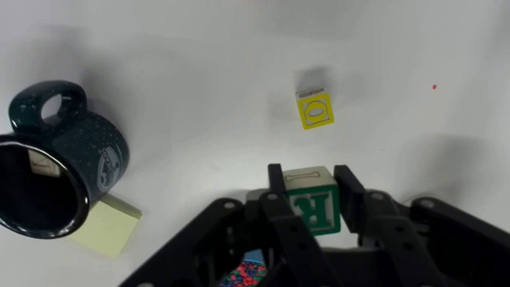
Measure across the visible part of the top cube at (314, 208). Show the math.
Real size ≈ 4.0 cm
Edge pixels: (308, 167), (318, 235)
Apparent size = √((318 − 308)² + (235 − 167)²) = 69 px
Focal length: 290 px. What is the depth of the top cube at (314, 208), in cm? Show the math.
Depth = focal length × real size ÷ apparent size = 290 × 4.0 ÷ 69 = 16.8 cm
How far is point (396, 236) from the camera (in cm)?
9.4
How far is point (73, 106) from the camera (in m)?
0.294
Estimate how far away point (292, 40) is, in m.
0.280
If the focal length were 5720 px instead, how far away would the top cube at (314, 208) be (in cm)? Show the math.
Depth = focal length × real size ÷ apparent size = 5720 × 4.0 ÷ 69 = 331.6 cm
